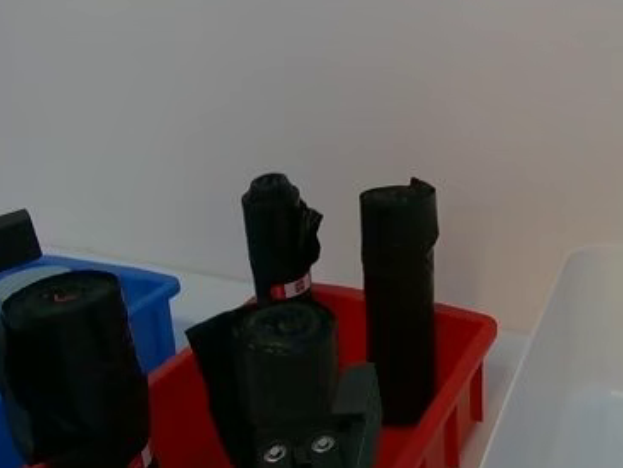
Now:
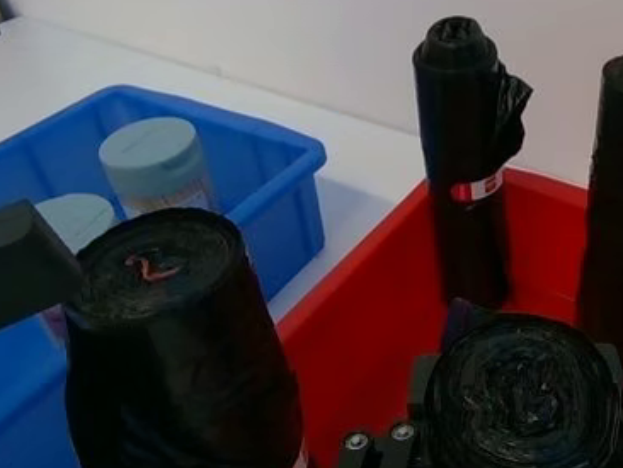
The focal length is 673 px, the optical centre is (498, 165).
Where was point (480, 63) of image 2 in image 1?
[287, 199]
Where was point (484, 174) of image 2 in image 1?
[294, 276]
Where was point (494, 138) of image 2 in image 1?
[299, 247]
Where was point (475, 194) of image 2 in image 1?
[288, 293]
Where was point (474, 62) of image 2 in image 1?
[282, 198]
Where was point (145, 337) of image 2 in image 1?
[54, 329]
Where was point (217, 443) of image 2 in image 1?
[90, 414]
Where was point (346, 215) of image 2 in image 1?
hidden
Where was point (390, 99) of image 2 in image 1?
[239, 254]
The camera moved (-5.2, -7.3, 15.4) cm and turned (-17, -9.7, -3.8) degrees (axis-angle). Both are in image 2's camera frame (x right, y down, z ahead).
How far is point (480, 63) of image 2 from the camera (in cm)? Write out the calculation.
Match in image 1: (287, 199)
Lens distortion: small
Corrected for the turn = (287, 199) rotated by (17, 9.7, 3.8) degrees = (408, -12)
Disparity in y = -12 - 63 = -75 px
Pixels from centre = -12 - 165 = -177 px
Depth = (focal length · move down - pixels from centre · move ahead) / disparity = (673 · (-7.3) - (-177) · 15.4) / (-75) = (-4912.9 - (-2725.8)) / (-75) = -2187.1 / (-75) = 29.2 cm
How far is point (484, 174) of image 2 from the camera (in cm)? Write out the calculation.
Match in image 1: (294, 276)
Lens distortion: small
Corrected for the turn = (294, 276) rotated by (17, 9.7, 3.8) degrees = (414, 65)
Disparity in y = 65 - 174 = -109 px
Pixels from centre = 65 - 165 = -100 px
Depth = (focal length · move down - pixels from centre · move ahead) / disparity = (673 · (-7.3) - (-100) · 15.4) / (-109) = (-4912.9 - (-1540)) / (-109) = -3372.9 / (-109) = 30.9 cm
